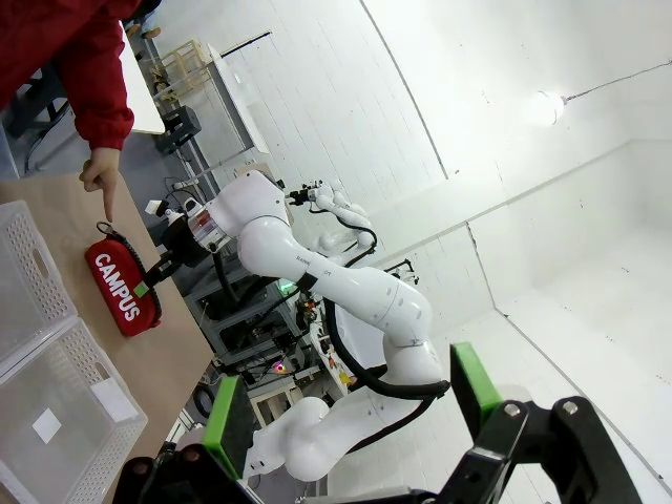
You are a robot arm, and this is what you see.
Comparing how far the point at column 482, row 316 and the point at column 348, row 485 are from the camera, the farther is the point at column 482, row 316.
By my estimate, the point at column 196, row 87 is 4.04 m from the camera.
The point at column 24, row 333 appears at a camera distance of 0.48 m.
The vector from the point at column 223, row 321 to the point at column 24, row 333 has a length of 2.32 m.
From the lens, the point at column 501, row 150 is about 3.86 m away.
The point at column 646, row 328 and the point at column 482, row 316 are 2.11 m apart.
The actual distance between the point at column 196, row 87 and the point at column 348, row 485 is close to 4.52 m.
The camera sees the point at column 646, row 328 at a depth of 2.71 m.
